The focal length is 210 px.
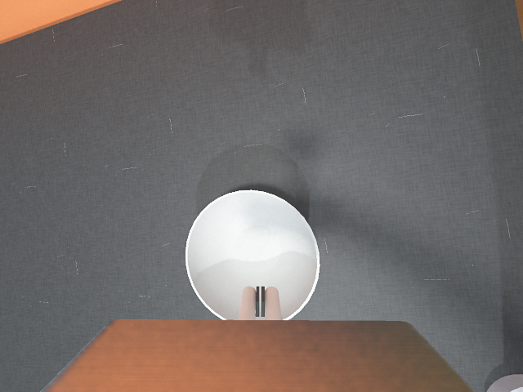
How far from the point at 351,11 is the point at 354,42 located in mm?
48

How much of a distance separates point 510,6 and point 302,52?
0.872 feet

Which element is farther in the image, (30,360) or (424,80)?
(30,360)

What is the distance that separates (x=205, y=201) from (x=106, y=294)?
25.7 cm

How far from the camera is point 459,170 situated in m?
0.283

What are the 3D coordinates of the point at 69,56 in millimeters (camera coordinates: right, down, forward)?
(-369, -268, 407)

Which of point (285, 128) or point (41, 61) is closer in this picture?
point (285, 128)

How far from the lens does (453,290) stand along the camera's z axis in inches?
11.15

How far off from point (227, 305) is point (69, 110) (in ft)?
1.520

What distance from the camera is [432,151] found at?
29.0cm

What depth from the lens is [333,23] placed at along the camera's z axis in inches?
12.44

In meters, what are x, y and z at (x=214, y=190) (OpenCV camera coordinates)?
(-0.077, -0.009, 0.349)

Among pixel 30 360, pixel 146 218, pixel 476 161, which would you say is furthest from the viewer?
pixel 30 360

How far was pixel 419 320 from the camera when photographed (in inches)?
11.43

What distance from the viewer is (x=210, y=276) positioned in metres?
0.313

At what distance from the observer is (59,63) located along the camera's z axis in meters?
0.412

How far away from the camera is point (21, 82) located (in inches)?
16.90
